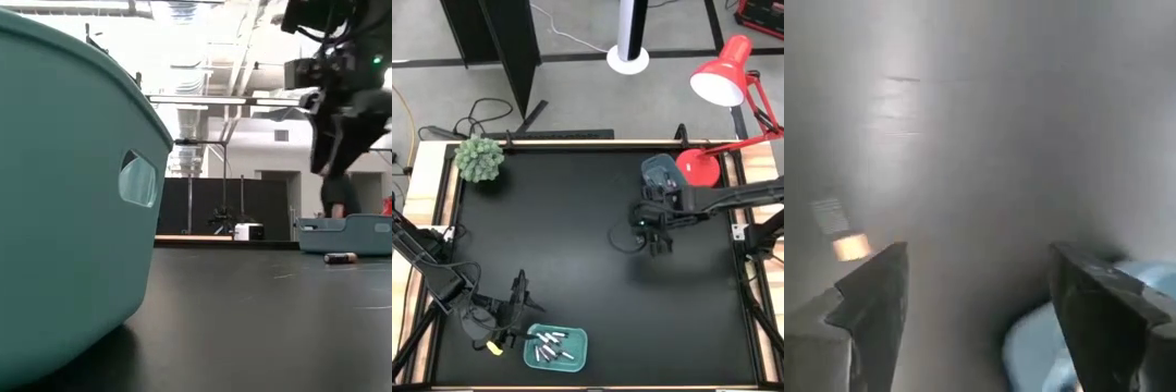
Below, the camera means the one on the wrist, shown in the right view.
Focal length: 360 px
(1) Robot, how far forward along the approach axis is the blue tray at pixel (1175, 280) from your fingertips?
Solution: 130 mm
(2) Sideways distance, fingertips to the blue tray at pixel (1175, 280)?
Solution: right by 164 mm
